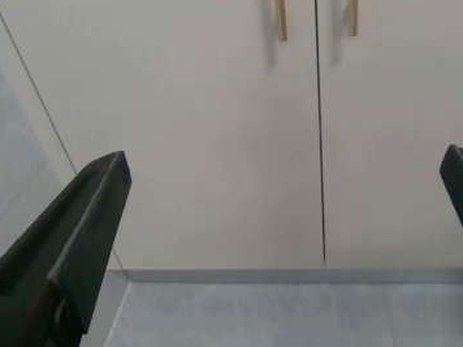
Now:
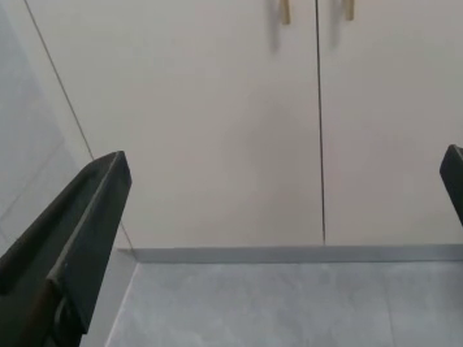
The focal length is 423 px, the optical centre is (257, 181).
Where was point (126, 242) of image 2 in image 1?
[117, 264]
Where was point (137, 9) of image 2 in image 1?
[120, 23]
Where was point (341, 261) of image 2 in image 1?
[342, 282]
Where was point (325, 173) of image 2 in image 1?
[326, 194]
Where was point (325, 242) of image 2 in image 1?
[326, 265]
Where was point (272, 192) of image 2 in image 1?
[269, 214]
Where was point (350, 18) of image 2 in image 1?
[353, 34]
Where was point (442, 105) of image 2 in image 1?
[452, 125]
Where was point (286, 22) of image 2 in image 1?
[283, 38]
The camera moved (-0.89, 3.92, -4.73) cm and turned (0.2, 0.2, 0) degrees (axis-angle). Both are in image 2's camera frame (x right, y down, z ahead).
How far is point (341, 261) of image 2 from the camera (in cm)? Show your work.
In image 1: (342, 282)
Lens distortion: small
With the camera's turn undone = (342, 282) rotated by (-0.2, -0.2, 0) degrees = (341, 283)
Parallax in y = 283 - 261 = 22 px
Pixels from centre = 283 - 181 = 102 px
Depth = (focal length · move down - pixels from centre · move ahead) / parallax = (423 · 3.92 - 102 · (-4.73)) / 22 = (1658.16 - (-482.46)) / 22 = 2140.62 / 22 = 97.3 cm
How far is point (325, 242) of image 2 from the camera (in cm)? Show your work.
In image 1: (326, 265)
Lens distortion: small
With the camera's turn undone = (326, 265) rotated by (-0.2, -0.2, 0) degrees = (325, 266)
Parallax in y = 266 - 242 = 24 px
Pixels from centre = 266 - 181 = 85 px
Depth = (focal length · move down - pixels from centre · move ahead) / parallax = (423 · 3.92 - 85 · (-4.73)) / 24 = (1658.16 - (-402.05)) / 24 = 2060.21 / 24 = 85.8 cm
